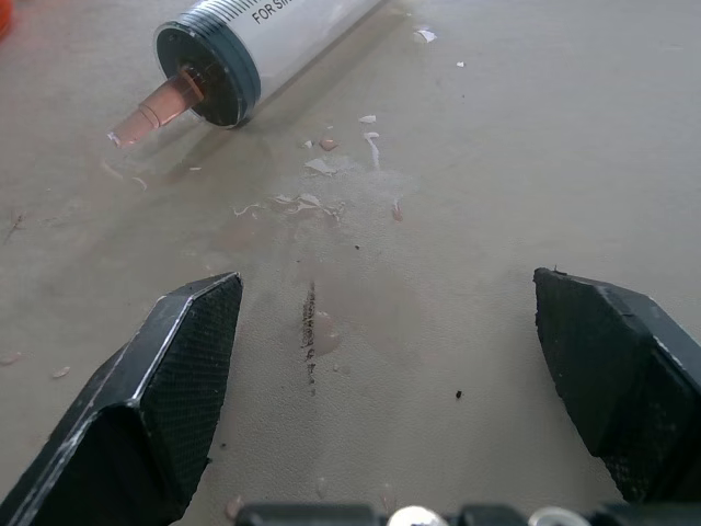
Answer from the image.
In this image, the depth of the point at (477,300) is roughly eleven centimetres.
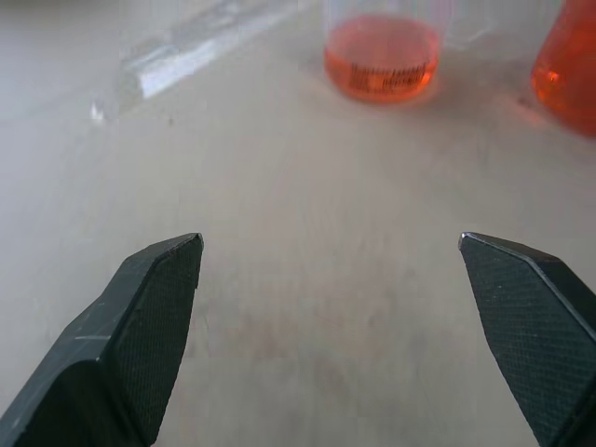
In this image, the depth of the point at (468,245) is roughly ten centimetres.
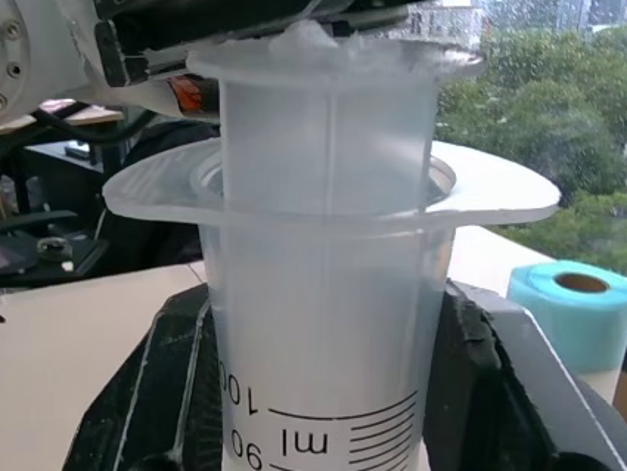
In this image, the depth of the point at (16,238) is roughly eighty-seven centimetres.
